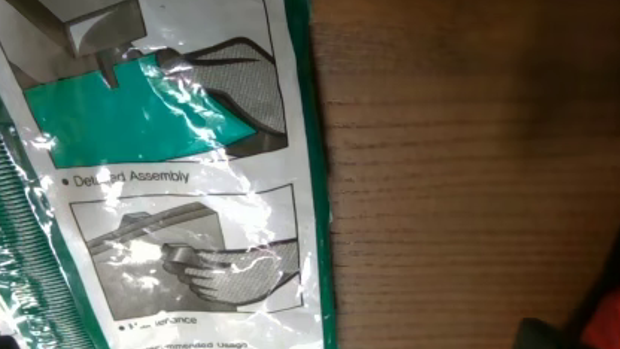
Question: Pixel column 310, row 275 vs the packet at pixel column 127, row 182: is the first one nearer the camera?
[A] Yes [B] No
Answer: [B] No

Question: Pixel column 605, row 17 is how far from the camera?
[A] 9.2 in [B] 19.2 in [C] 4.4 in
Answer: [C] 4.4 in

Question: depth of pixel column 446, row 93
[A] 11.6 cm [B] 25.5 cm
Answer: [A] 11.6 cm

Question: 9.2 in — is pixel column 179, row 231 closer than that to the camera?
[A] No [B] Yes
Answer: [B] Yes

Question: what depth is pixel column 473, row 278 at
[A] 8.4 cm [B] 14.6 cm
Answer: [B] 14.6 cm

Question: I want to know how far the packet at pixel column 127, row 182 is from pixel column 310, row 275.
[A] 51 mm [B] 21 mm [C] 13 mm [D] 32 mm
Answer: [A] 51 mm

